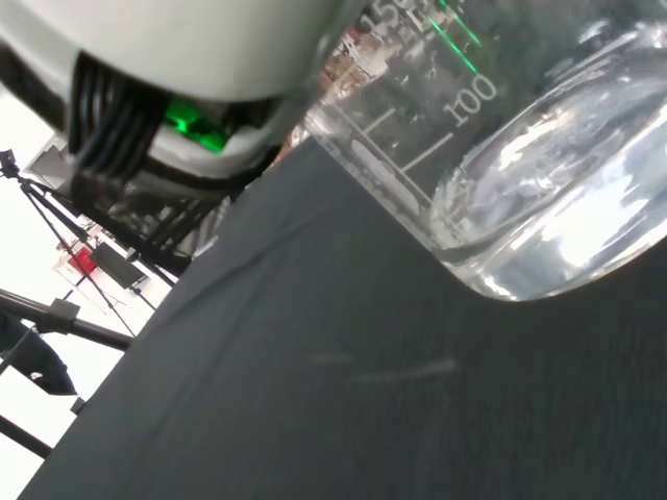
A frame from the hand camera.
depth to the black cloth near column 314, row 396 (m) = 0.301
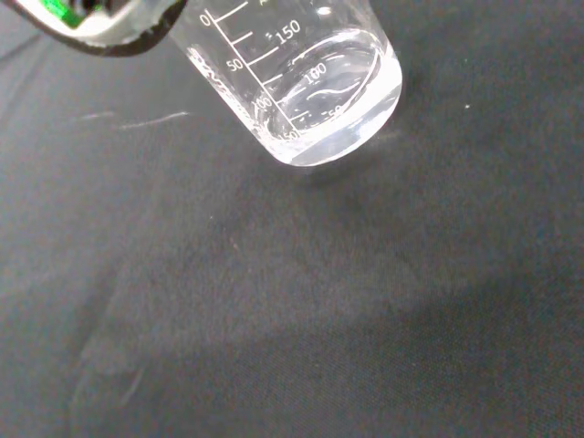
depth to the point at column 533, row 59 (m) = 0.189
